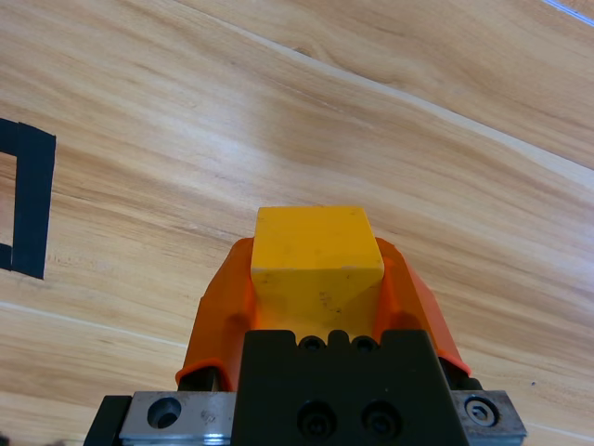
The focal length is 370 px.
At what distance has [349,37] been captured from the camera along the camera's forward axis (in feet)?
0.621

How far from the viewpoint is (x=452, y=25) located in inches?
7.45

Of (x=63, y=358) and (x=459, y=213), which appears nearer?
(x=459, y=213)

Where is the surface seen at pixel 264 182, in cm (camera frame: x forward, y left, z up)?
(22.2, 1.9, 2.9)

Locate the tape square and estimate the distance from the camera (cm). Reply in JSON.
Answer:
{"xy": [28, 199], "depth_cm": 21.9}

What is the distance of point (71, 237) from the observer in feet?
0.761

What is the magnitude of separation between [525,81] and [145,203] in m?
0.234

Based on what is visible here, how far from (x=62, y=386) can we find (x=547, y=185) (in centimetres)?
38.6

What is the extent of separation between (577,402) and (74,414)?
0.445m

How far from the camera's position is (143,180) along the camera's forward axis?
0.218 m

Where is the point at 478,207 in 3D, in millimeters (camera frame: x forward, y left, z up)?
(237, -119, 15)

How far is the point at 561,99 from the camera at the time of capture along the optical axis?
0.686ft

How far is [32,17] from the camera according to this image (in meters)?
0.178

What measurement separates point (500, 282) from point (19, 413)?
398 mm

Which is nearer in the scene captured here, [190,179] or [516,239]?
[190,179]

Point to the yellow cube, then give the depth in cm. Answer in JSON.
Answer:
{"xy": [316, 265], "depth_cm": 11.4}

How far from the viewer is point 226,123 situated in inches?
8.09

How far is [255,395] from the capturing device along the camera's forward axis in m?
0.070

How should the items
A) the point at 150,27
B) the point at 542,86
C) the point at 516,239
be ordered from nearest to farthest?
1. the point at 150,27
2. the point at 542,86
3. the point at 516,239
